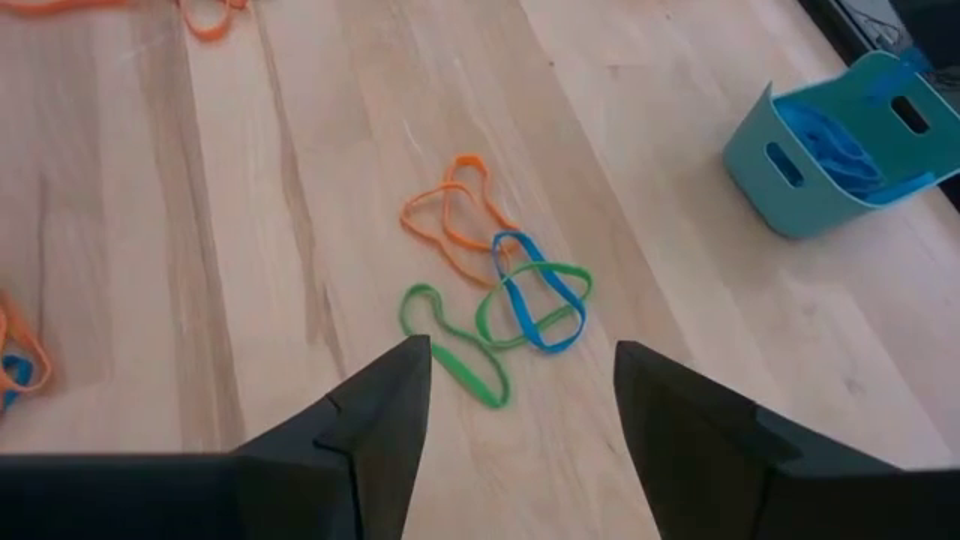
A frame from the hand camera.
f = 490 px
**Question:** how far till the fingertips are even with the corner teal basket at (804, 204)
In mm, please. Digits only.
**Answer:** 200

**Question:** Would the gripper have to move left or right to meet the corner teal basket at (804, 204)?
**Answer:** right

